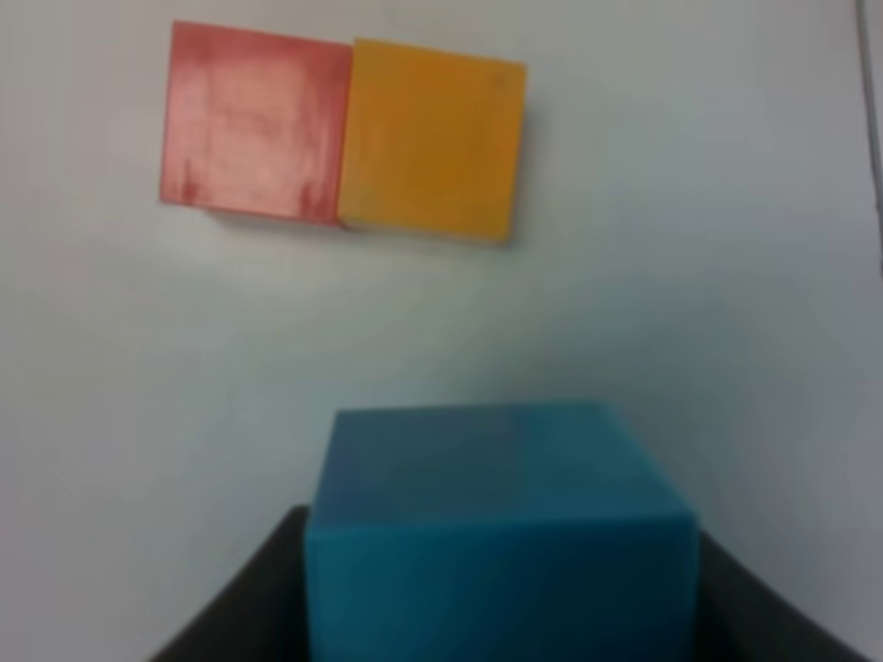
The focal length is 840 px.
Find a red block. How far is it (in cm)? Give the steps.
Pixel: (255, 113)
Edge pixels: (247, 212), (263, 34)
Size in the image = √((263 - 247)² + (212 - 34)²) = 179 px
Real size ≈ 4.1 cm
Distance = focal length · real size / size in the image = 840 · 4.1 / 179 = 19.2 cm
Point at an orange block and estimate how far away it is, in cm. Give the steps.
Pixel: (433, 117)
Edge pixels: (421, 229), (441, 53)
Size in the image = √((441 - 421)² + (229 - 53)²) = 177 px
Real size ≈ 4.1 cm
Distance = focal length · real size / size in the image = 840 · 4.1 / 177 = 19.5 cm
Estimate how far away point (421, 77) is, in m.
0.196
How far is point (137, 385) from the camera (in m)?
0.231
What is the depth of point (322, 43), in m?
0.195
